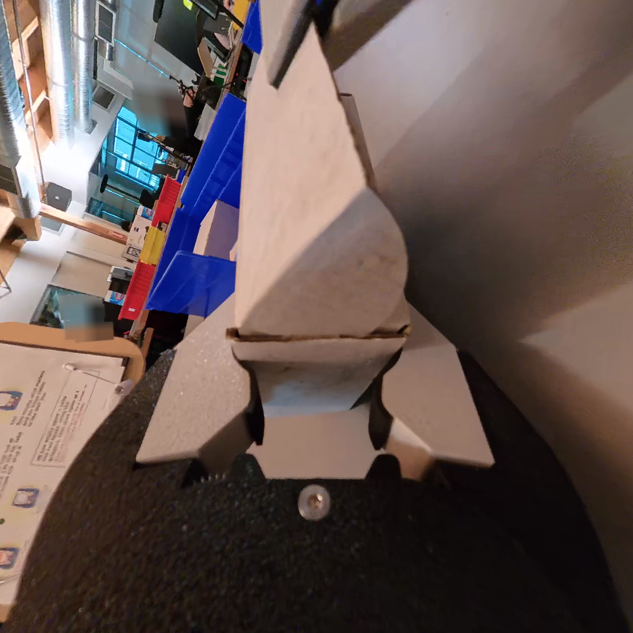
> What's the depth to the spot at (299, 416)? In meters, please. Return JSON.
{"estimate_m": 0.206}
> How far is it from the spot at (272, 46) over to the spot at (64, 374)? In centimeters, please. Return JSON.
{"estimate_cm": 49.8}
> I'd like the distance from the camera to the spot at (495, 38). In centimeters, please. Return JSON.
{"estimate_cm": 15.6}
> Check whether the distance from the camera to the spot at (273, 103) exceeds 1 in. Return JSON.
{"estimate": true}
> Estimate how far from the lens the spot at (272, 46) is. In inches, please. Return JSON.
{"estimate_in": 3.1}
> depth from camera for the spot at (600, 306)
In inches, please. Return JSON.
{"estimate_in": 3.6}
